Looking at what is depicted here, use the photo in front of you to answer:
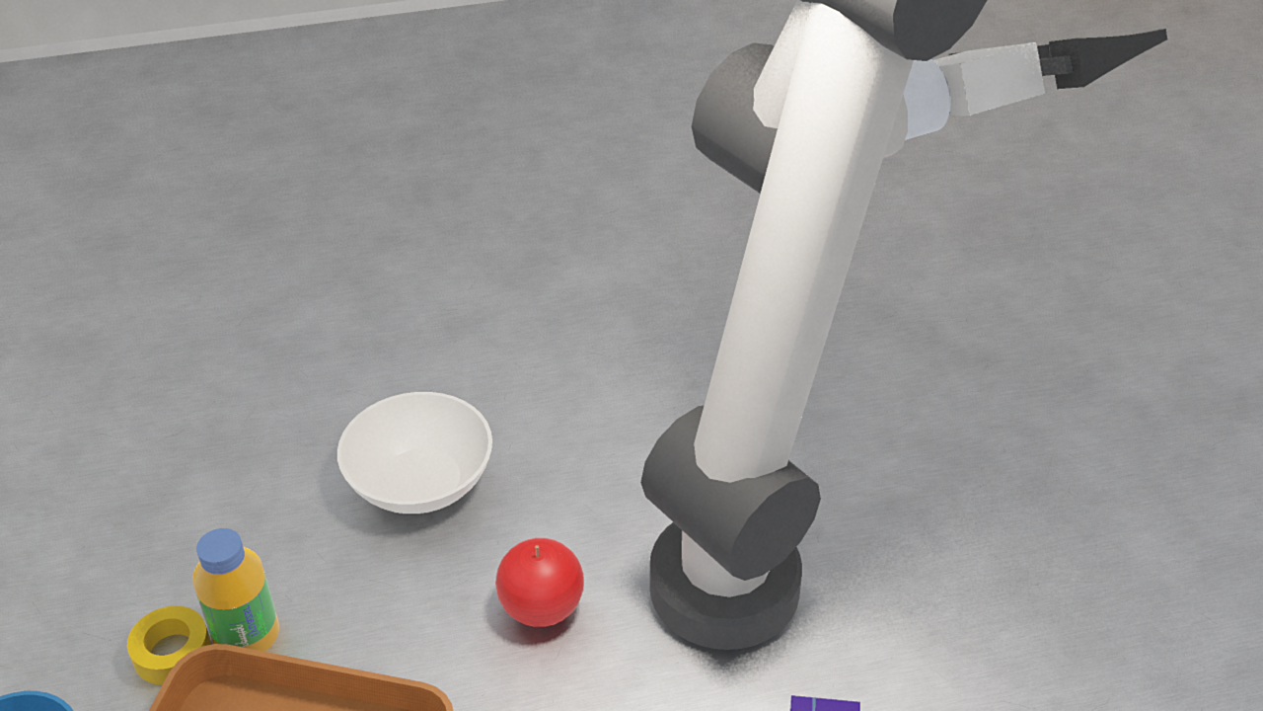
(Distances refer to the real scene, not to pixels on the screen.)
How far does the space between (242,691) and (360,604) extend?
10.6 cm

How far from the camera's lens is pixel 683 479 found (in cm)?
99.0

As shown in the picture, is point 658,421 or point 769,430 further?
point 658,421

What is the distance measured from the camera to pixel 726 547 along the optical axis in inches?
38.10

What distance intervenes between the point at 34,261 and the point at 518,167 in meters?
0.471

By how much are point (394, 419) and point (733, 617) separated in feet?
1.101

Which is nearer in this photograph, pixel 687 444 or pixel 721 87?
pixel 721 87

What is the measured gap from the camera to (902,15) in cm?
76.7

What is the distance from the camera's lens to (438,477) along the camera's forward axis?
46.12 inches

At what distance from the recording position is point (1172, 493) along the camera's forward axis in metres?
1.158

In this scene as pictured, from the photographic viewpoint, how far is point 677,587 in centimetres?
105.1

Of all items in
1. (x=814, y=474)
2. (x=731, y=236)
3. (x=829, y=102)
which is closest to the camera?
(x=829, y=102)

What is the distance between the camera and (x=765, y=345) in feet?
2.994

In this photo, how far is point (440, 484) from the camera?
1.166 meters

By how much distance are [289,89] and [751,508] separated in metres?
0.869

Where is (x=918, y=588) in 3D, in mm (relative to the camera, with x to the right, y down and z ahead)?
(213, 173, 1092)

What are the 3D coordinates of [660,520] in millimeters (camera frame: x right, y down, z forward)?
(23, 129, 1142)
